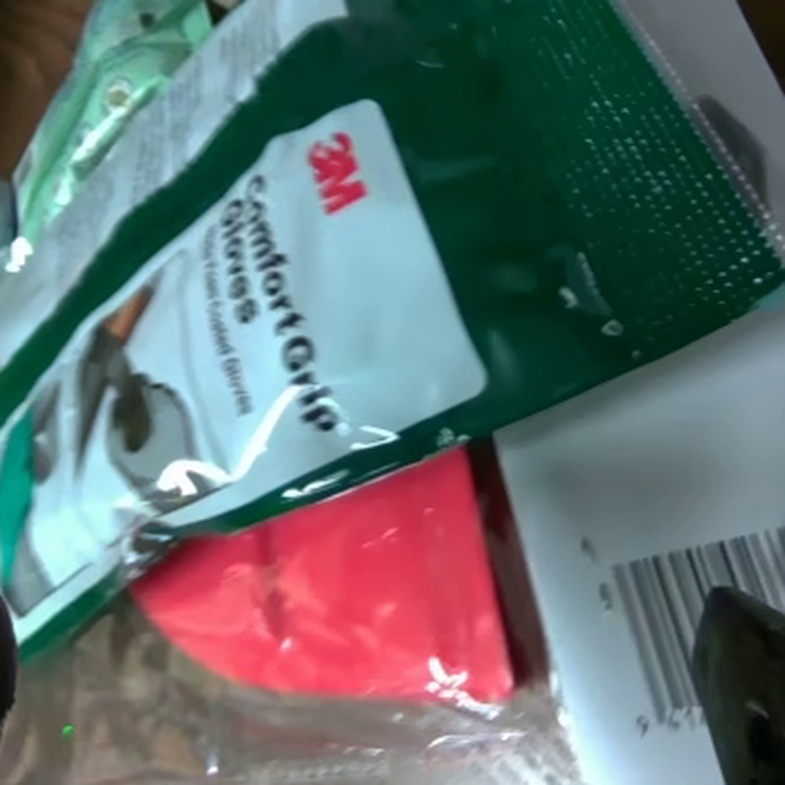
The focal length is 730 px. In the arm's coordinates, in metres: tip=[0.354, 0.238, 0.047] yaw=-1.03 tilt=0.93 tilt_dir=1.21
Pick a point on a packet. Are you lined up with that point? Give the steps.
Packet: pixel (417, 221)
Going straight down, the gripper lands at: (519, 635)
Error right in the picture ≈ 0.005 m, after correcting for the viewing angle (in raw pixels, the point is left of the landing spot)
Error up in the picture ≈ 0.065 m
Picture right, in the arm's axes = (cos(yaw), sin(yaw)) = (cos(-1.03), sin(-1.03)) = (0.515, -0.857)
Picture up, in the arm's axes = (-sin(yaw), cos(yaw)) = (0.857, 0.515)
Move = error right * picture right + error up * picture up = 0.005 * (0.515, -0.857) + 0.065 * (0.857, 0.515) = (0.058, 0.029) m
Target = tip + move = (0.354, 0.238) + (0.058, 0.029) = (0.412, 0.267) m
Length of the move = sqrt(0.058^2 + 0.029^2) = 0.065 m
Lined up (within 0.02 m)? 0.065 >= 0.02, so no
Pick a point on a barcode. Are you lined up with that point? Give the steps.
Barcode: pixel (781, 563)
Going straight down, the gripper lands at: (519, 635)
Error right in the picture ≈ 0.042 m
Error up in the picture ≈ 0.012 m
Picture right, in the arm's axes = (cos(yaw), sin(yaw)) = (cos(-1.03), sin(-1.03)) = (0.515, -0.857)
Picture up, in the arm's axes = (-sin(yaw), cos(yaw)) = (0.857, 0.515)
Move = error right * picture right + error up * picture up = 0.042 * (0.515, -0.857) + 0.012 * (0.857, 0.515) = (0.032, -0.030) m
Target = tip + move = (0.354, 0.238) + (0.032, -0.030) = (0.386, 0.208) m
Length of the move = sqrt(0.032^2 + (-0.030)^2) = 0.044 m
Lined up (within 0.02 m)? 0.044 >= 0.02, so no
